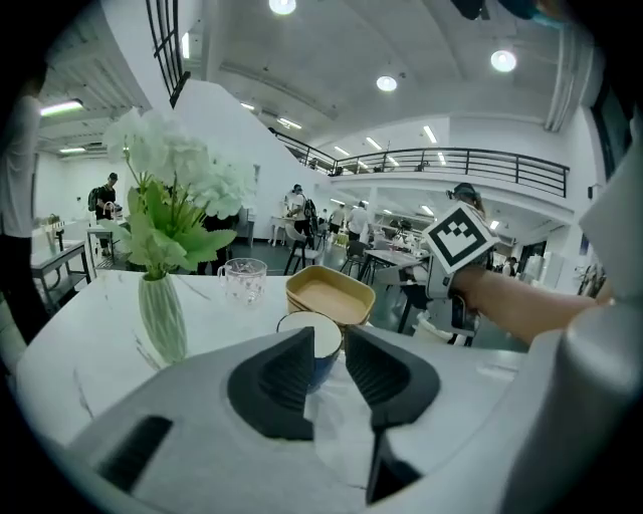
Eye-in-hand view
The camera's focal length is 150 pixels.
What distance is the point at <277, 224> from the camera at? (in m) 3.691 m
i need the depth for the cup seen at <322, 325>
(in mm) 179 mm
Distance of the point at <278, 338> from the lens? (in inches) 3.4 in
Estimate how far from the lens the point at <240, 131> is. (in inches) 101.8 in
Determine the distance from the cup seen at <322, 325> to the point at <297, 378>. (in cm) 9.8 cm
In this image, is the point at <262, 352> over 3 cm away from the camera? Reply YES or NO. YES
